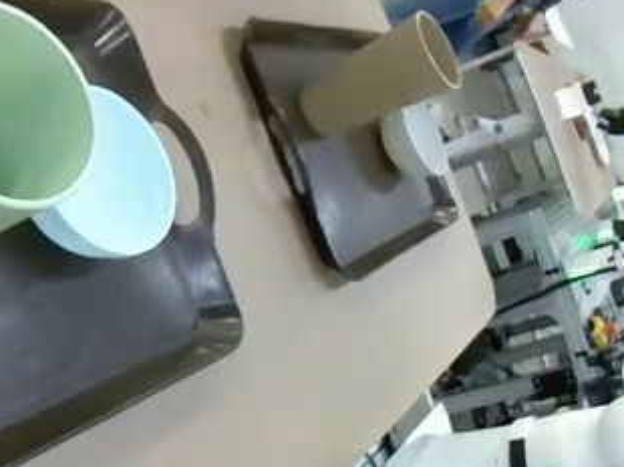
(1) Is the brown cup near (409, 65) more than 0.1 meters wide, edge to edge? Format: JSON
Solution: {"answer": false}
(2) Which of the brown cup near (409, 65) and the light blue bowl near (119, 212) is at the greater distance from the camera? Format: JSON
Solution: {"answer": "brown cup"}
